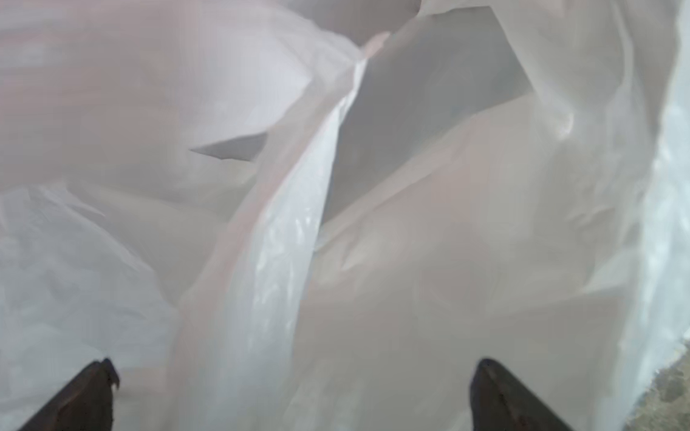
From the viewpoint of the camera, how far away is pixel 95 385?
77mm

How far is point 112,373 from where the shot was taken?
8.1 centimetres

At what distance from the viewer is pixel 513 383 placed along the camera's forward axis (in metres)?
0.090

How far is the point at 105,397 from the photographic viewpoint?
0.081 m

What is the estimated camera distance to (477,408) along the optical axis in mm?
88
